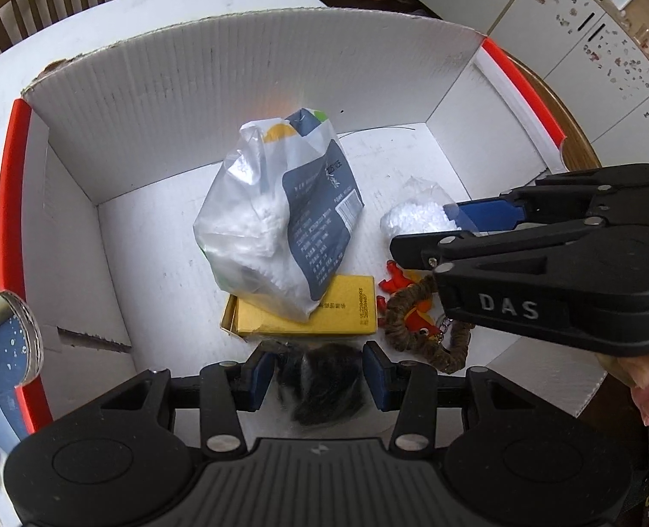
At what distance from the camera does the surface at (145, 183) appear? roughly 18.4 cm
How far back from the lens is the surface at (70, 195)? roughly 12.7 cm
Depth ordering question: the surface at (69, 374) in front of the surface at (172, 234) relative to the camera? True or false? true
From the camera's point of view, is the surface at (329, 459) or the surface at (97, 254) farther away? the surface at (97, 254)
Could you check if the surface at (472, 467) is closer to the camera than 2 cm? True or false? false
